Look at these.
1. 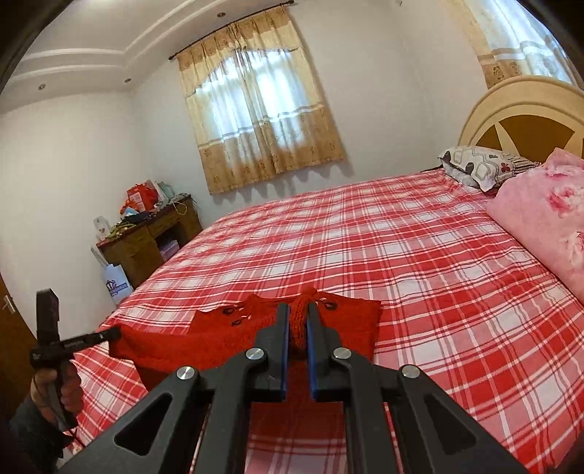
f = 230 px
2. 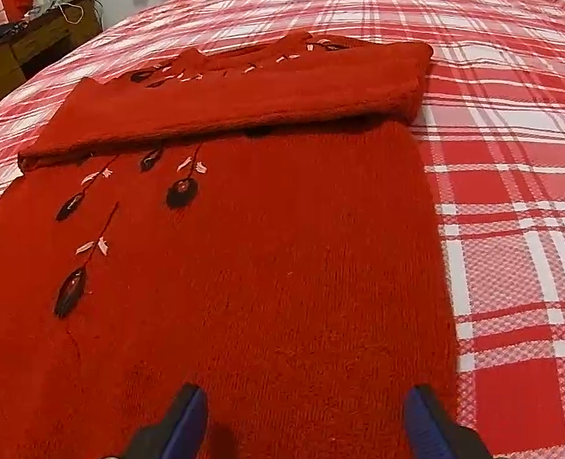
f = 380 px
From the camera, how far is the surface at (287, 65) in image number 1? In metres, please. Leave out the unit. 1.59
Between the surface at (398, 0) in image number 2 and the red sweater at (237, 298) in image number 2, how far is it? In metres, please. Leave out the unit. 0.70
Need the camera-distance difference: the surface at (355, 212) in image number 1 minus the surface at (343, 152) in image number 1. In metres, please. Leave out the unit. -1.07
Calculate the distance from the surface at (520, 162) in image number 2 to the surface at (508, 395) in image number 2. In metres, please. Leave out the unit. 0.15
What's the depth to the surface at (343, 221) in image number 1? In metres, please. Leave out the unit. 0.82
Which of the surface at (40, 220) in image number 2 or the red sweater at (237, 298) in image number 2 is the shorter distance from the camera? red sweater at (237, 298) in image number 2
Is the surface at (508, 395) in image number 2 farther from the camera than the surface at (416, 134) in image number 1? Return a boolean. false
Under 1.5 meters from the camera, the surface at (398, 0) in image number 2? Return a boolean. true
